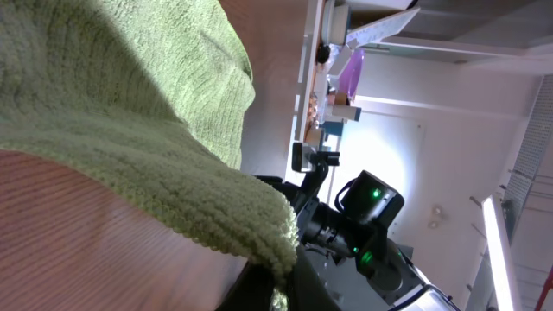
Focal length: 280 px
**Give me the range from the camera to point (132,33).
A) 0.04 m B) 0.15 m C) 0.06 m D) 0.09 m**
B

**distance from camera to point (374,73)?
A) 3.13 m B) 1.68 m C) 5.84 m D) 0.90 m**
A

**Estimate the real-world distance between point (143,276) and point (132,33).
A) 0.38 m B) 0.19 m**
B

